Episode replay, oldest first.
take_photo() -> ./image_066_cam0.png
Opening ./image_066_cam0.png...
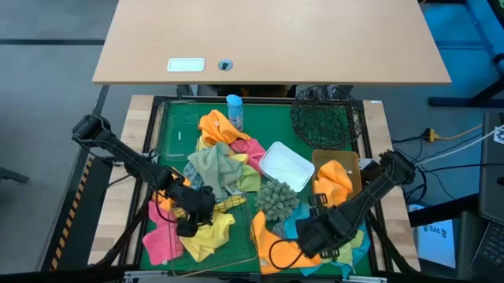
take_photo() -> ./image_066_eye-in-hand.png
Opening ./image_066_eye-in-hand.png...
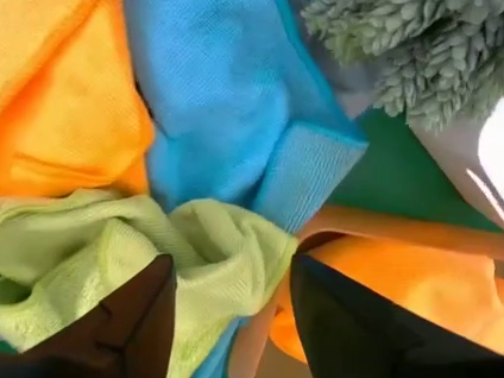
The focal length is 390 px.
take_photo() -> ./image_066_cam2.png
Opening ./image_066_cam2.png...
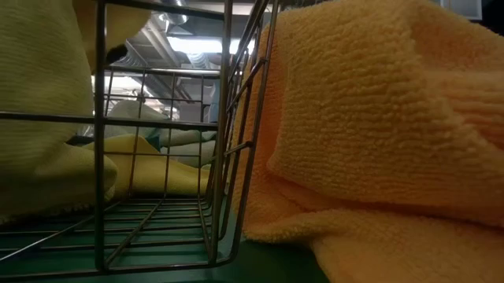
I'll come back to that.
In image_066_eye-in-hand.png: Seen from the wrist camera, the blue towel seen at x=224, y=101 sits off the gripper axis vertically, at 0.04 m up.
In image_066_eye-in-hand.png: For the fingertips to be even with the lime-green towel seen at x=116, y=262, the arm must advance 0.09 m.
